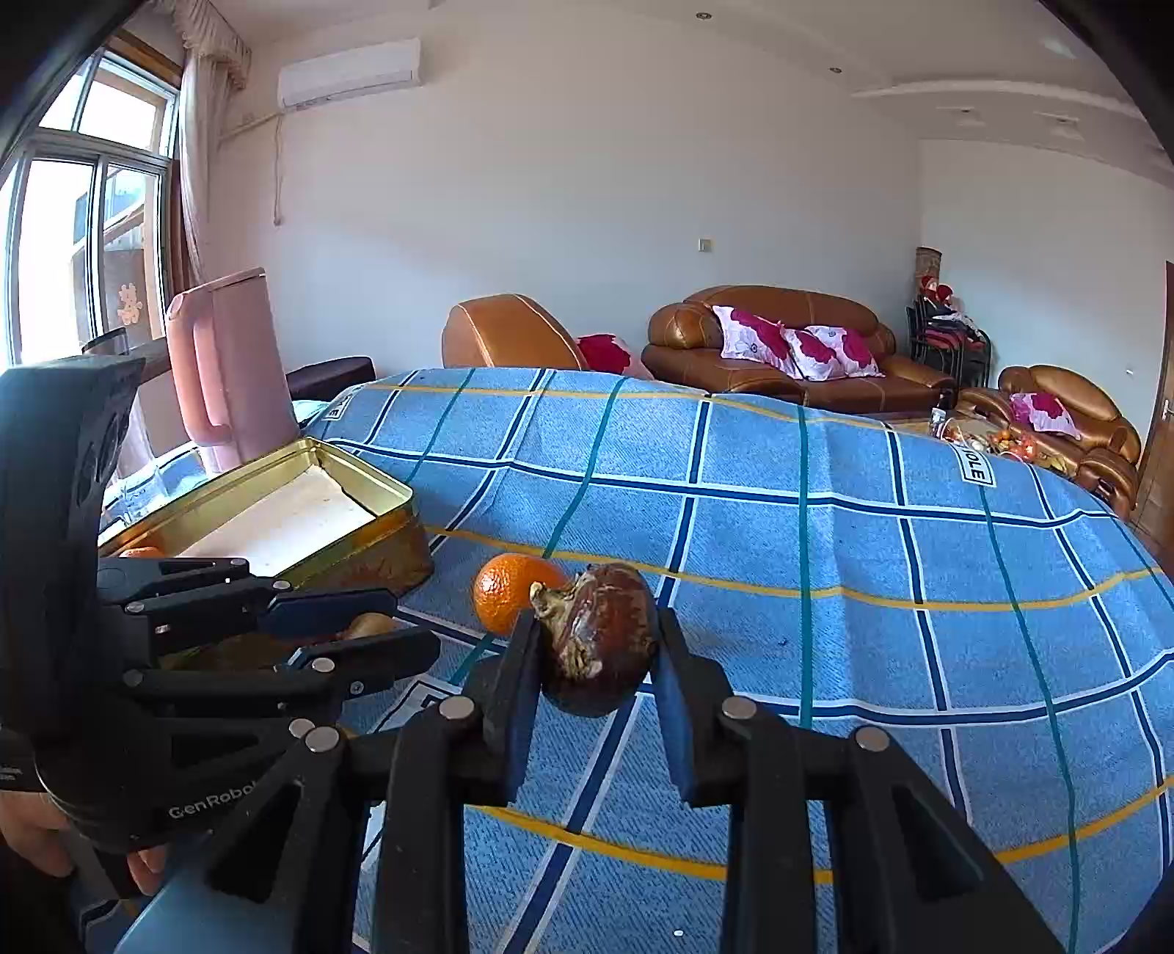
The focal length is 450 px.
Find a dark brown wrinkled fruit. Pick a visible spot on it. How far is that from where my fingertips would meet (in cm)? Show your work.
Where the fingertips would meet: at (596, 629), depth ~ 12.9 cm
Dark brown wrinkled fruit: at (596, 624), depth ~ 9.8 cm
Ahead = object depth - fingertip depth = 9.8 - 12.9 = -3.1 cm
Right of the fingertips ~ 0.0 cm
Down from the fingertips ~ -1.0 cm
Total distance = sqrt(ahead**2 + right**2 + down**2) = sqrt((-3.1)**2 + 0.0**2 + (-1.0)**2) = 3.3 cm
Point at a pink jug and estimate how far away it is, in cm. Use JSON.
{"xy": [221, 343], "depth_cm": 32.2}
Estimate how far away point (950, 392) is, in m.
2.43
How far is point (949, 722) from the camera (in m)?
0.14
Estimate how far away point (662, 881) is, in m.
0.11
